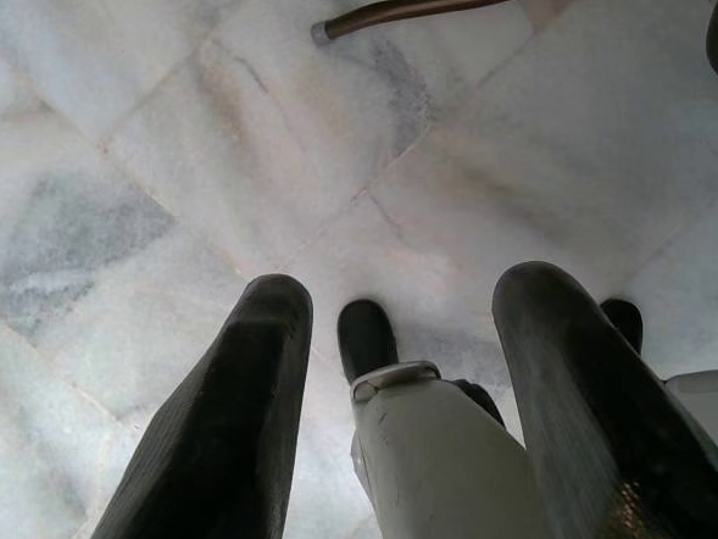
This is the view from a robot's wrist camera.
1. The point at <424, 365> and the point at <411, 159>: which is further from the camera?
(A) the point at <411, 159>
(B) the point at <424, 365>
(A)
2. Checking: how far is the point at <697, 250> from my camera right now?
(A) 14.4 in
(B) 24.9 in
(B)
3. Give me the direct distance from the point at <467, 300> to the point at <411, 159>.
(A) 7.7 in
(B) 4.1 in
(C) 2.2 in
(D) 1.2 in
(A)
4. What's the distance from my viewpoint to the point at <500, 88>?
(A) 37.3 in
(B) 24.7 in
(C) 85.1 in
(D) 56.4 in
(B)
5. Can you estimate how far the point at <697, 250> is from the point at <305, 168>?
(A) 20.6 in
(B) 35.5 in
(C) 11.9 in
(A)
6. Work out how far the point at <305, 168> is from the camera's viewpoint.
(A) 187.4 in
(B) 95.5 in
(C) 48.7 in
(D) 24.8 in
(D)
